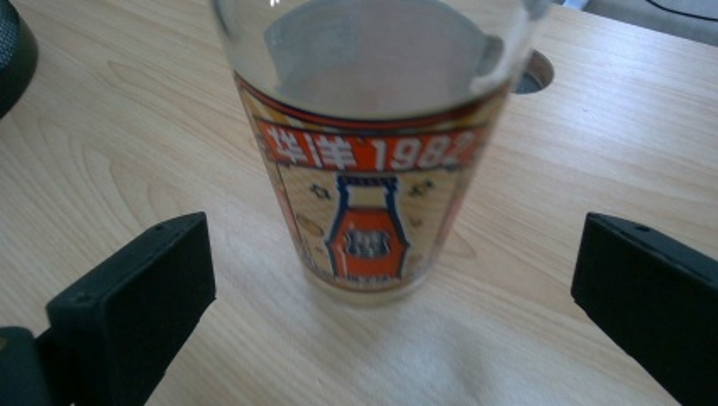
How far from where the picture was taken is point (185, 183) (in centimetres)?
18.6

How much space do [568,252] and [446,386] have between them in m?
0.08

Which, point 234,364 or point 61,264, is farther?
point 61,264

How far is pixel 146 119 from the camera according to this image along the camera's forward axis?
0.697ft

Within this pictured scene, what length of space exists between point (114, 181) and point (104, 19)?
161 millimetres

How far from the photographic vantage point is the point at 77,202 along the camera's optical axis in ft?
0.60

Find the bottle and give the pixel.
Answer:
(373, 159)

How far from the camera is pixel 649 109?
0.21 metres

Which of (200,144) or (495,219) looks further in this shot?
(200,144)

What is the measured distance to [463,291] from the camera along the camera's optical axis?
154 millimetres

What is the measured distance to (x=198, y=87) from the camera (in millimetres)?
227

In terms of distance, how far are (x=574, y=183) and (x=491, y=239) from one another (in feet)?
0.18

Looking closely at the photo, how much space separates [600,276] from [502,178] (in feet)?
0.36

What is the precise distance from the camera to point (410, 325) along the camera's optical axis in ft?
0.48

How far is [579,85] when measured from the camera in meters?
0.22

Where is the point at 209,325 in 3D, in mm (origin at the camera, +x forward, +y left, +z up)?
(148, 60, -50)

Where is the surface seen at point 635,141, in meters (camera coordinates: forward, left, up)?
(0.196, -0.149, 0.033)

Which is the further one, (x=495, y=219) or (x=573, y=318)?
(x=495, y=219)
